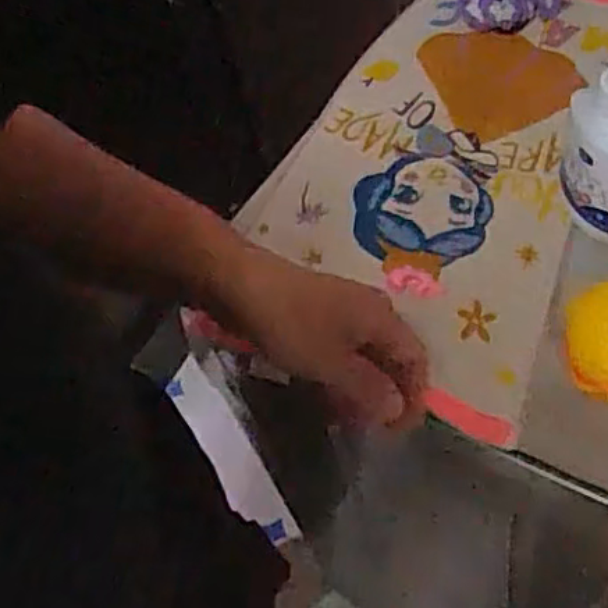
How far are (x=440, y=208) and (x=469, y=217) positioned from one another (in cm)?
2.5

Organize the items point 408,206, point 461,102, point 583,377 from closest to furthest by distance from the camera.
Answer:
point 583,377, point 408,206, point 461,102

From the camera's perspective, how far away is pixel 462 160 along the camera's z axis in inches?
24.63

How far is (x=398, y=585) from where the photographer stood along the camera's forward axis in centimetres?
124.3

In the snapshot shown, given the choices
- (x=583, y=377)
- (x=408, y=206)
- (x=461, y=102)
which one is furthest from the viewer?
(x=461, y=102)

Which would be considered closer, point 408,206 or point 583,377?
point 583,377

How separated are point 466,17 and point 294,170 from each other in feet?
0.76

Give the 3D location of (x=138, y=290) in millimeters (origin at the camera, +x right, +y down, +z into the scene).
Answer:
(-83, -10, 438)

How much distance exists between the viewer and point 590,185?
0.53 metres

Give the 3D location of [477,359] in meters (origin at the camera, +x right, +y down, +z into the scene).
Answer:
(0.118, 0.037, 0.534)

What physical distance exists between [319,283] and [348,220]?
0.615 feet

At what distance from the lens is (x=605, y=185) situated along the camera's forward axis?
521 millimetres

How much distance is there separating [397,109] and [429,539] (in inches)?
29.61

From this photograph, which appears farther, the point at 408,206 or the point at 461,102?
the point at 461,102

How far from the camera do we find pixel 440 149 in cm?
64.2

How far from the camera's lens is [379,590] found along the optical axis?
1.25 m

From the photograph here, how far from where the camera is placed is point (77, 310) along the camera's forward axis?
0.43 meters

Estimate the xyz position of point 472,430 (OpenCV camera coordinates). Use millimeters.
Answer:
(107, 78, 504)

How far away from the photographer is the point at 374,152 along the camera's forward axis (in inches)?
25.52

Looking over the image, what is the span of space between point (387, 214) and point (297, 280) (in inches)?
7.80

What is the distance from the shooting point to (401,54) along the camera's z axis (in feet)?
2.33

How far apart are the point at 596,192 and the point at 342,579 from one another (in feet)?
2.89
